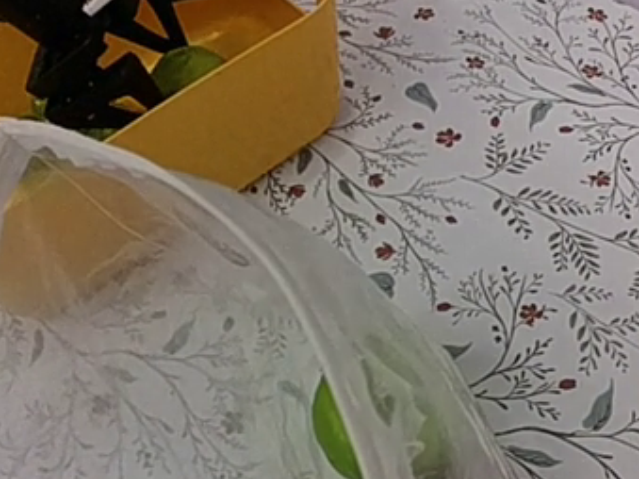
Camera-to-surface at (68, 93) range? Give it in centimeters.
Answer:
36.4
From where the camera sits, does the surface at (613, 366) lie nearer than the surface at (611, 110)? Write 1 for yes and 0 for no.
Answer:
1
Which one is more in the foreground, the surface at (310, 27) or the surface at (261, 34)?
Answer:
surface at (310, 27)
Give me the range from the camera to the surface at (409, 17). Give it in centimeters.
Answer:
51.3
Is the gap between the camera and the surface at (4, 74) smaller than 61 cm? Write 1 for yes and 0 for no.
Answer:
1
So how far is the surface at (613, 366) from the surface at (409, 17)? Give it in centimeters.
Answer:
32.8
